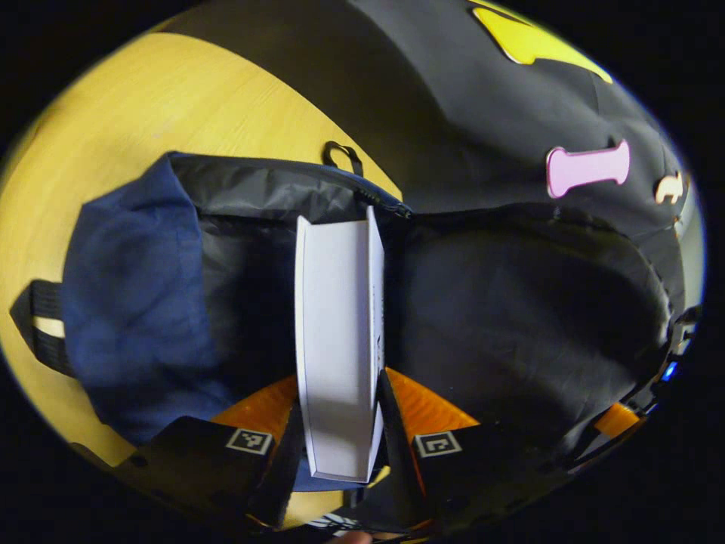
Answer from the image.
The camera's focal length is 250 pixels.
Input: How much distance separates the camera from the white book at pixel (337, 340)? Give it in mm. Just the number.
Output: 99
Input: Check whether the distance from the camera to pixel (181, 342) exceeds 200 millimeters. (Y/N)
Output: N
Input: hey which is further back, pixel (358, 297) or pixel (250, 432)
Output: pixel (358, 297)
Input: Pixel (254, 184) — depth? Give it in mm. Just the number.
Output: 135
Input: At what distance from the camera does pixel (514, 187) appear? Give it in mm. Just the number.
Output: 418
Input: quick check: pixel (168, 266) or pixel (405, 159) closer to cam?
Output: pixel (168, 266)
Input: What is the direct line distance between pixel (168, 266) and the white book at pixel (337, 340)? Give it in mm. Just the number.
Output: 107
